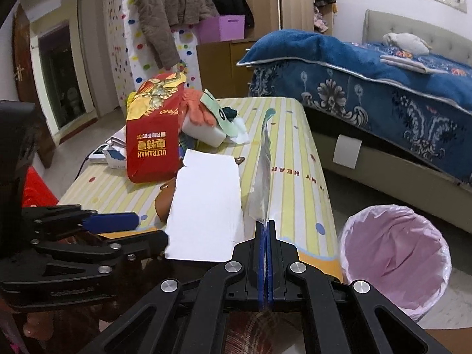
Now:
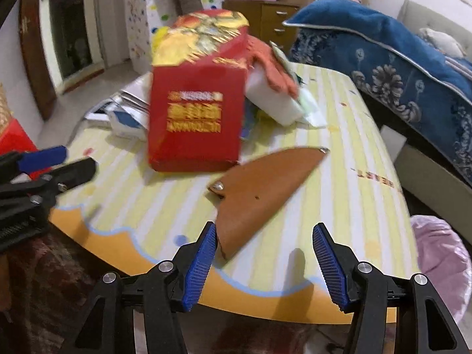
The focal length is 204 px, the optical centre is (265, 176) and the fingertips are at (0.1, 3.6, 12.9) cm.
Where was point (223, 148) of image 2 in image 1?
[168, 164]
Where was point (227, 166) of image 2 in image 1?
[172, 176]
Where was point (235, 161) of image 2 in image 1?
[176, 172]
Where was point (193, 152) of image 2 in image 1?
[152, 169]
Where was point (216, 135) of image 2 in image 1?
[164, 157]
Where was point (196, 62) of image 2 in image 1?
[149, 115]
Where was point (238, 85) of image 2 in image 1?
[174, 126]
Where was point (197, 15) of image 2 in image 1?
[152, 80]
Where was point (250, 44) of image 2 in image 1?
[185, 96]
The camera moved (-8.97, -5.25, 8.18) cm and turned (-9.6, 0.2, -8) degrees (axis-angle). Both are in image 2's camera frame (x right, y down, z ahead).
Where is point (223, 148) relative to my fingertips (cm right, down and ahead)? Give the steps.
Match in image 1: (168, 164)
Lens distortion: too large to triangulate
Depth ≈ 16.5 cm
Right of the camera = (x − centre x) × depth ÷ focal length = (223 − 265) × 16.5 ÷ 204 = -3.4 cm
Down from the camera = (y − centre y) × depth ÷ focal length = (148 − 176) × 16.5 ÷ 204 = -2.3 cm
Offset = (right, down, depth) − fingertips = (-3.4, -2.3, 16.5) − (0.1, 3.6, 12.9) = (-3.5, -5.9, 3.6) cm
Would the fingertips close on that exact spot? no
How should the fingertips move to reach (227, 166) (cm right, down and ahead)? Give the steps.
Match in image 1: (172, 176)
Lens distortion: too large to triangulate
Depth ≈ 17.5 cm
Right of the camera = (x − centre x) × depth ÷ focal length = (227 − 265) × 17.5 ÷ 204 = -3.3 cm
Down from the camera = (y − centre y) × depth ÷ focal length = (166 − 176) × 17.5 ÷ 204 = -0.9 cm
Offset = (right, down, depth) − fingertips = (-3.3, -0.9, 17.5) − (0.1, 3.6, 12.9) = (-3.4, -4.5, 4.6) cm
Would the fingertips close on that exact spot? no
